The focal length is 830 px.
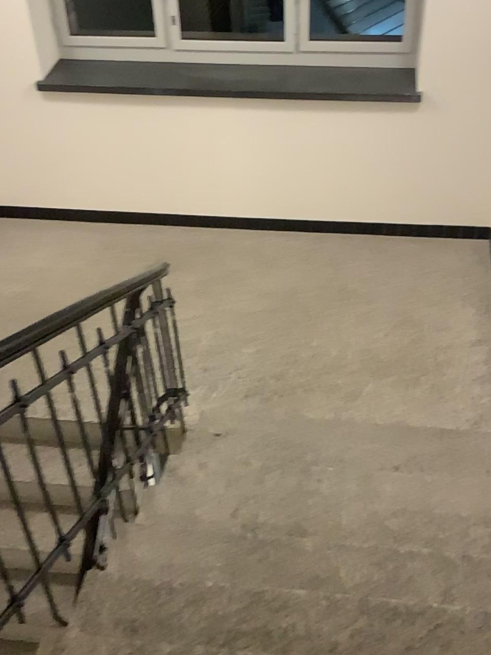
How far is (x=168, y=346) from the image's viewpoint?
3.66 metres

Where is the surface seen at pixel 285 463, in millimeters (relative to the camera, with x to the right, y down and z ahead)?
(175, 587, 3555)

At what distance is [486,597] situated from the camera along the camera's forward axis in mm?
2452

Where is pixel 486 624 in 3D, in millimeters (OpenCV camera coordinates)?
(681, 840, 2316)

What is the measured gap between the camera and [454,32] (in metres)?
4.74

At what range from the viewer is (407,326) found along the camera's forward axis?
4856mm

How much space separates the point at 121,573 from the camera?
2.56m

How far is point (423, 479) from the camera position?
3.41 m

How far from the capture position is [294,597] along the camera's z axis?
2.46 m

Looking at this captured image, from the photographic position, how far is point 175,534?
288cm

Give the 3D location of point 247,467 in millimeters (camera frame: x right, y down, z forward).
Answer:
(6, 597, 3518)

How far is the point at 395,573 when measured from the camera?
2.60 m
